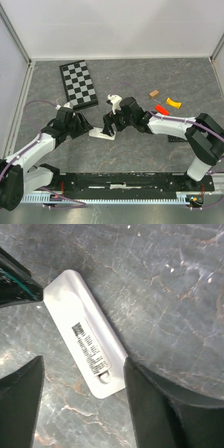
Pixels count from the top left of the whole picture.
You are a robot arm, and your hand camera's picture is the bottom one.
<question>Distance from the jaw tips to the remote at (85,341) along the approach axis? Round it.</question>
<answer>0.04 m along the approach axis.</answer>
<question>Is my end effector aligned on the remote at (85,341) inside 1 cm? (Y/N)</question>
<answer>N.</answer>
